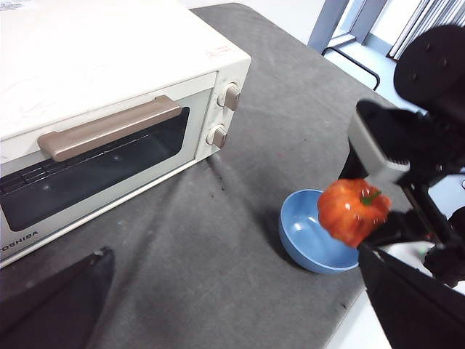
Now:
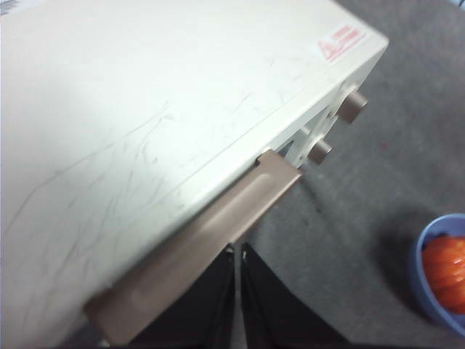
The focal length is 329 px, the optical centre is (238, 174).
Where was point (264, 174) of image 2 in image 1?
[156, 103]
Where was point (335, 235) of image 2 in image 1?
[233, 205]
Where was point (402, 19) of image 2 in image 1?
[306, 80]
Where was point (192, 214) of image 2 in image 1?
[107, 109]
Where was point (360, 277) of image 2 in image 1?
[247, 233]
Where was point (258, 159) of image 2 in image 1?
[156, 98]
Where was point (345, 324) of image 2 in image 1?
[230, 261]
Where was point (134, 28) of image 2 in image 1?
[92, 26]
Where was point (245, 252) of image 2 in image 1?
on the gripper
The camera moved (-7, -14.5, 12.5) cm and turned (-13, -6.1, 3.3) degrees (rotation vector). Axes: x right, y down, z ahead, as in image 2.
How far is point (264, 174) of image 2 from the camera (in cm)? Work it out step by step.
In image 1: (156, 103)
Lens distortion: small
With the camera's turn undone = (156, 103) rotated by (13, 6.1, -3.3) degrees = (181, 26)
Shift in y = 26 - 174 = -148 px
Pixels from centre = 26 - 174 = -148 px
Depth = (focal length * move down - pixels from centre * move ahead) / shift = (329 * (-14.5) - (-148) * 12.5) / (-148) = (-4770.5 - (-1850)) / (-148) = -2920.5 / (-148) = 19.7 cm
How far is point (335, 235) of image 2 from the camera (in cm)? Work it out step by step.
In image 1: (233, 205)
Lens distortion: small
With the camera's turn undone = (233, 205) rotated by (13, 6.1, -3.3) degrees = (268, 129)
Shift in y = 129 - 235 = -106 px
Pixels from centre = 129 - 174 = -45 px
Depth = (focal length * move down - pixels from centre * move ahead) / shift = (329 * (-14.5) - (-45) * 12.5) / (-106) = (-4770.5 - (-562.5)) / (-106) = -4208 / (-106) = 39.7 cm
